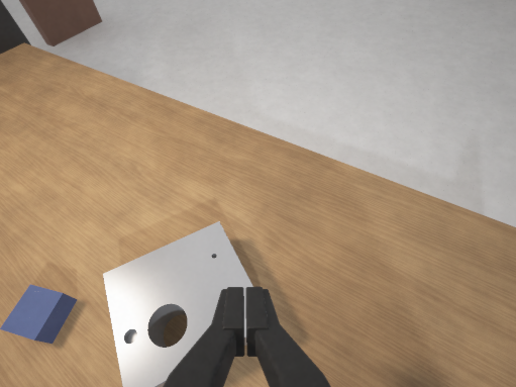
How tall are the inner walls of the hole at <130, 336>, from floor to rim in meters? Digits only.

0.008

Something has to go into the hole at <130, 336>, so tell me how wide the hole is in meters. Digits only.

0.011

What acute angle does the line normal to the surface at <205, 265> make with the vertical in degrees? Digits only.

0

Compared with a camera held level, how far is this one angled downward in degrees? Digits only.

53

